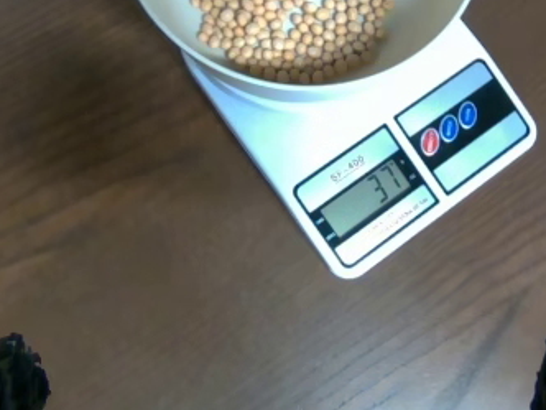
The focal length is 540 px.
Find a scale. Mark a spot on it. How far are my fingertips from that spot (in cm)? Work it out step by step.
Where the fingertips would meet: at (288, 376), depth ≈ 9.5 cm
Scale: at (372, 158), depth ≈ 30.6 cm
Ahead = object depth - fingertip depth = 30.6 - 9.5 = 21.1 cm
Right of the fingertips ≈ 4.6 cm
Down from the fingertips ≈ -5.0 cm
Distance = √(ahead² + right² + down²) = √(21.1² + 4.6² + (-5.0)²) = 22.2 cm
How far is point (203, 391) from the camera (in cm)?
29.5
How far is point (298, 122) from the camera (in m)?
0.303
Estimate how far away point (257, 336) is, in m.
0.302
